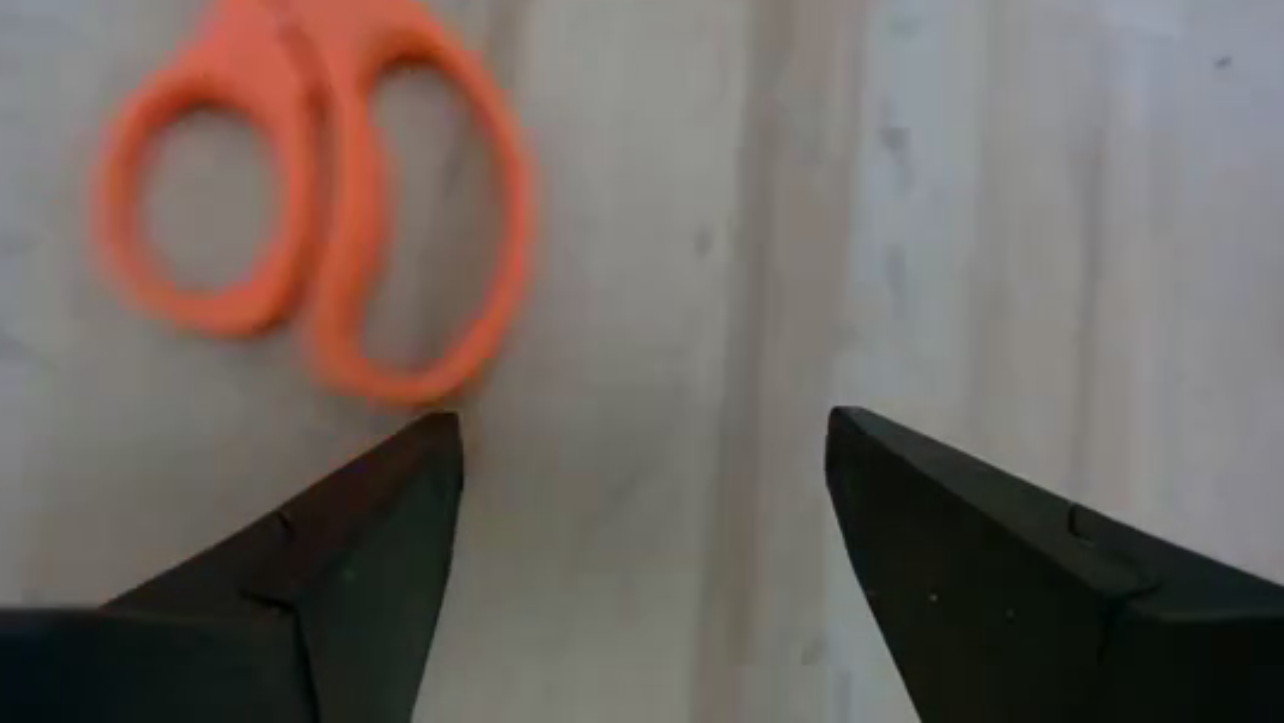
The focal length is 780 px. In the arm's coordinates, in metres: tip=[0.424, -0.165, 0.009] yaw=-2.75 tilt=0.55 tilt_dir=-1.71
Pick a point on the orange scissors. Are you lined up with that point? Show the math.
Orange scissors: at (315, 25)
Going straight down, the gripper lands at: (612, 430)
Error right in the picture ≈ -0.044 m
Error up in the picture ≈ 0.057 m
Picture right, in the arm's axes = (cos(yaw), sin(yaw)) = (cos(-2.75), sin(-2.75)) = (-0.924, -0.382)
Picture up, in the arm's axes = (-sin(yaw), cos(yaw)) = (0.382, -0.924)
Move = error right × picture right + error up × picture up = -0.044 × (-0.924, -0.382) + 0.057 × (0.382, -0.924) = (0.062, -0.036) m
Target = tip + move = (0.424, -0.165) + (0.062, -0.036) = (0.486, -0.201) m
Length of the move = √(0.062² + (-0.036)²) = 0.072 m
Lined up (within 0.02 m)? 0.072 ≥ 0.02, so no
